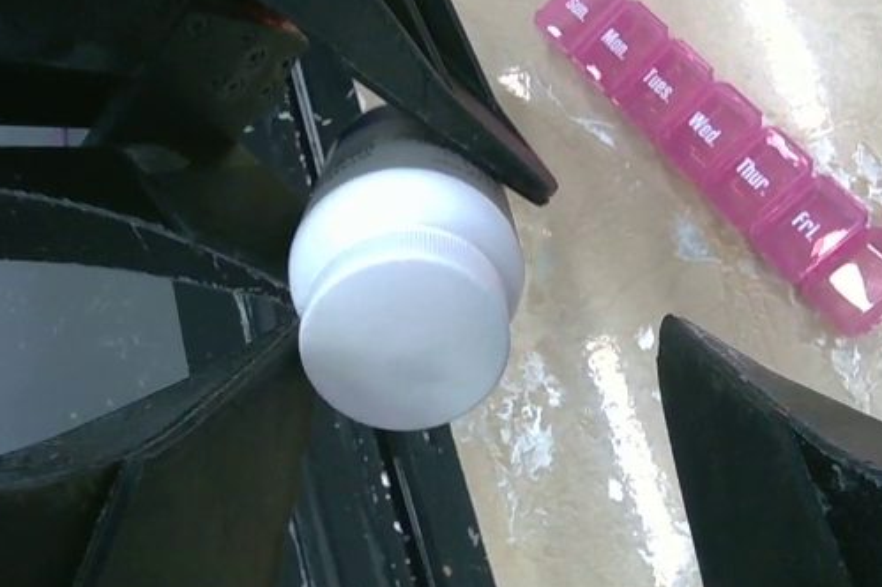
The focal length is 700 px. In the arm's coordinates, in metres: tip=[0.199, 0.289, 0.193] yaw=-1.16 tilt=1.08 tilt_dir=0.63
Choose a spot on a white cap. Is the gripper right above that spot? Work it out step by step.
White cap: pixel (407, 319)
Going straight down, the gripper lands at: (488, 333)
Offset right in the image ≈ -0.005 m
Offset up in the image ≈ 0.002 m
Image right, in the arm's axes = (cos(yaw), sin(yaw)) = (cos(-1.16), sin(-1.16)) = (0.399, -0.917)
Image up, in the arm's axes = (-sin(yaw), cos(yaw)) = (0.917, 0.399)
Move = offset right × image right + offset up × image up = -0.005 × (0.399, -0.917) + 0.002 × (0.917, 0.399) = (0.000, 0.005) m
Target = tip + move = (0.199, 0.289) + (0.000, 0.005) = (0.199, 0.294) m
Length of the move = √(0.000² + 0.005²) = 0.005 m
Lined up (within 0.02 m)? 0.005 < 0.02, so yes
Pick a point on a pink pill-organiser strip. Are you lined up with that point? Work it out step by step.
Pink pill-organiser strip: pixel (737, 151)
Going straight down, the gripper lands at: (488, 333)
Offset right in the image ≈ 0.047 m
Offset up in the image ≈ 0.080 m
Image right, in the arm's axes = (cos(yaw), sin(yaw)) = (cos(-1.16), sin(-1.16)) = (0.399, -0.917)
Image up, in the arm's axes = (-sin(yaw), cos(yaw)) = (0.917, 0.399)
Move = offset right × image right + offset up × image up = 0.047 × (0.399, -0.917) + 0.080 × (0.917, 0.399) = (0.092, -0.011) m
Target = tip + move = (0.199, 0.289) + (0.092, -0.011) = (0.291, 0.278) m
Length of the move = √(0.092² + (-0.011)²) = 0.093 m
Lined up (within 0.02 m)? 0.093 ≥ 0.02, so no
